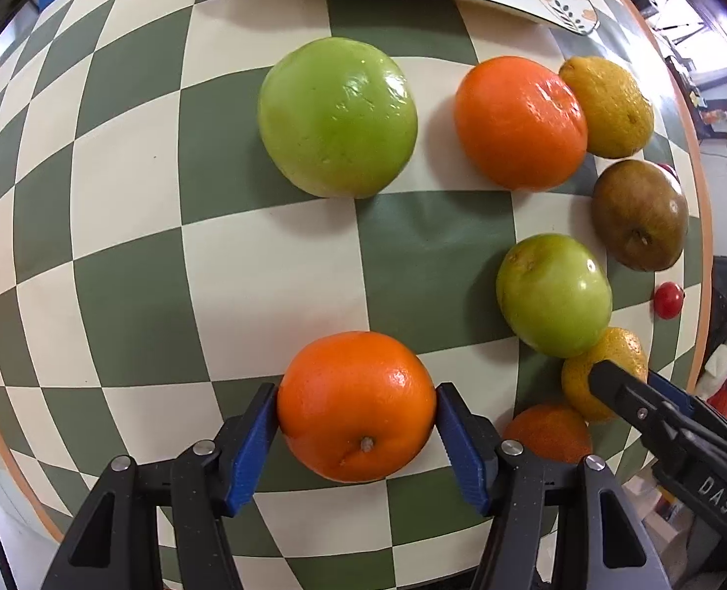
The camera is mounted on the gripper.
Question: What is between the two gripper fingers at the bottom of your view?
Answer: An orange fruit

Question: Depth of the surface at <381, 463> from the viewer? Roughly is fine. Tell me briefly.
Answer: Its depth is about 4 inches.

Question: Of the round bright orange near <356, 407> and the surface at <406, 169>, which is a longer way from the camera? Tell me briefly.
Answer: My answer is the surface at <406, 169>.

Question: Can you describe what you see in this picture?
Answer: Several round fruits in green, orange, yellow and brown sit on a checkered table, with a black and blue gripper around one of them.

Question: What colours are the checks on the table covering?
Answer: Dark green and off-white

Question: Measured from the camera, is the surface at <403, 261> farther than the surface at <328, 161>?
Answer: yes

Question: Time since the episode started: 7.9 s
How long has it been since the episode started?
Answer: 7.9 s

